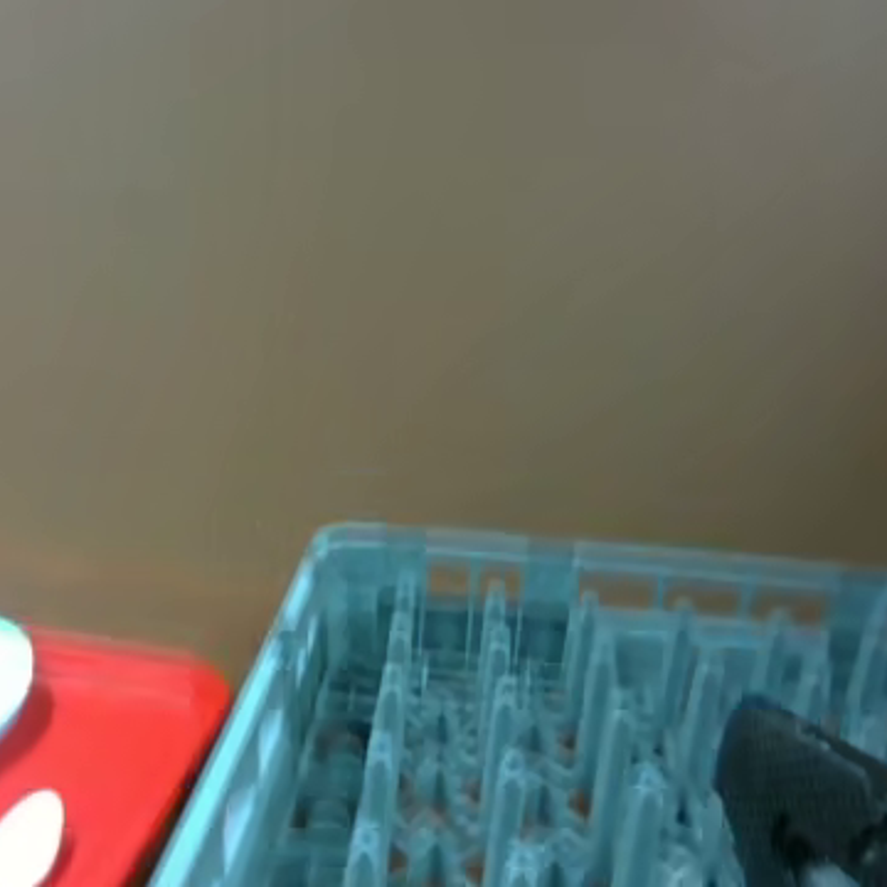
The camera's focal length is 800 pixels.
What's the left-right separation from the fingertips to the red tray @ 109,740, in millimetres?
134 millimetres to the left.
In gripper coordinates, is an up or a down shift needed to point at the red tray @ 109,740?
To aim directly at the red tray @ 109,740, the end effector must shift, in its own frame, down.
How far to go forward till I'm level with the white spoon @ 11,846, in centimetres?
18.1 centimetres or so.
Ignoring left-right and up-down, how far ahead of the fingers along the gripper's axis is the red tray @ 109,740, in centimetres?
27.2 centimetres or so.
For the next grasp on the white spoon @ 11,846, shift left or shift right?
Left, as far as I can tell.
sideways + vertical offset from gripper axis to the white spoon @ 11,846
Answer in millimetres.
Move the gripper 151 millimetres to the left and 248 millimetres down.
